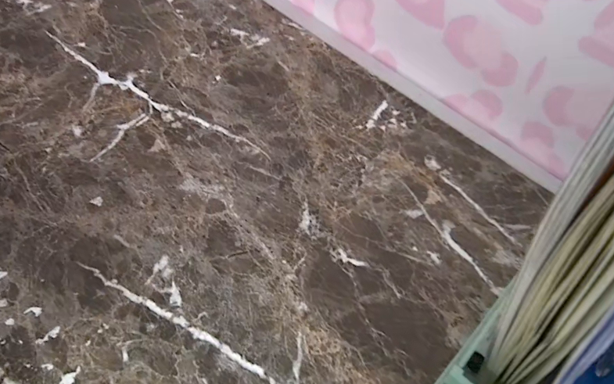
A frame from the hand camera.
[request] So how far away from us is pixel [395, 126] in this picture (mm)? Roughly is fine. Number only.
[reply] 518
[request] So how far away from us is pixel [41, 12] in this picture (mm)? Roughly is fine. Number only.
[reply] 577
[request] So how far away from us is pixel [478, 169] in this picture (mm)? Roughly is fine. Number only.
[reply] 495
